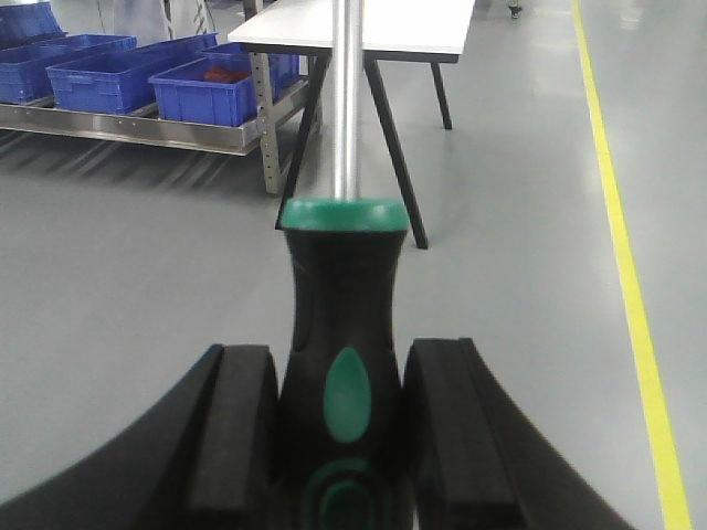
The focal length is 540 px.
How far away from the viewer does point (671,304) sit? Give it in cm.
170.0cm
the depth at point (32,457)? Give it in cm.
130.2cm
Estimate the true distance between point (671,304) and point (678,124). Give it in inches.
58.8in
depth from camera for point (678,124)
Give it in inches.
109.3in
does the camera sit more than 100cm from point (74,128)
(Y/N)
Y
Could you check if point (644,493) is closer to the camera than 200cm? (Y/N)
Y
